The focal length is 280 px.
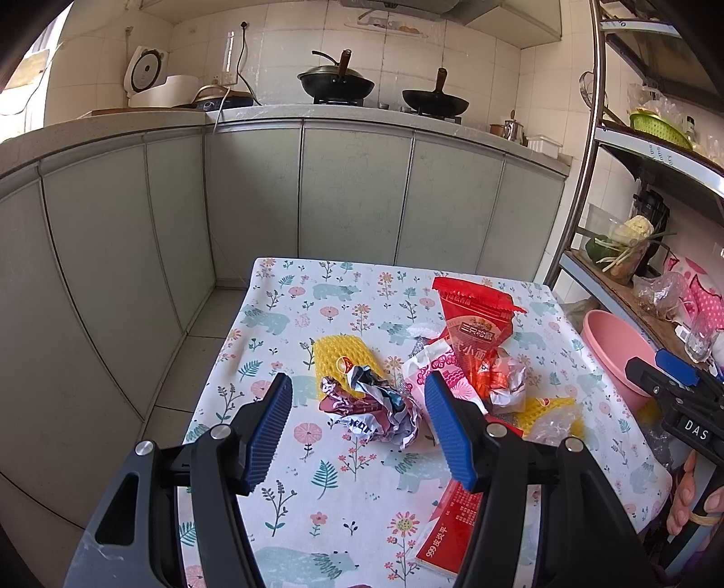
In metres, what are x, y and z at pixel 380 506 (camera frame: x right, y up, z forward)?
(0.015, -0.142, 0.162)

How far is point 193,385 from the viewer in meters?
0.740

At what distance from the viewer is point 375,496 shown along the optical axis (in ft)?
0.556

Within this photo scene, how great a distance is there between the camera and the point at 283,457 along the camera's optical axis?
0.187 metres

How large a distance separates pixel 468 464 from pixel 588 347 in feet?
1.373

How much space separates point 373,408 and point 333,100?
1.233 metres

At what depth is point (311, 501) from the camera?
0.528 feet

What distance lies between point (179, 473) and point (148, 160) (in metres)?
0.783

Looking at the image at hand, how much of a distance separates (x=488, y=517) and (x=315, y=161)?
1.023 metres

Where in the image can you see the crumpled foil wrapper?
(376, 409)

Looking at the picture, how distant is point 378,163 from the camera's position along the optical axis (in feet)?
2.963

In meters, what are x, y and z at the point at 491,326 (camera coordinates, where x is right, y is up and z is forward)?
(0.103, -0.014, 0.202)

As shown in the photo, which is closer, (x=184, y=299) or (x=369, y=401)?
(x=369, y=401)

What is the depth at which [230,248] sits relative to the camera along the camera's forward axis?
1.035 m

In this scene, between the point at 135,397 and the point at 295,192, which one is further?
the point at 295,192

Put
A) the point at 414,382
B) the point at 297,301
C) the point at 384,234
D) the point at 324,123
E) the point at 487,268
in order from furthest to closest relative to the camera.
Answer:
the point at 487,268 → the point at 384,234 → the point at 324,123 → the point at 297,301 → the point at 414,382

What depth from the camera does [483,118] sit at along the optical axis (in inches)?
48.75

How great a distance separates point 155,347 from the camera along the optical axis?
655mm
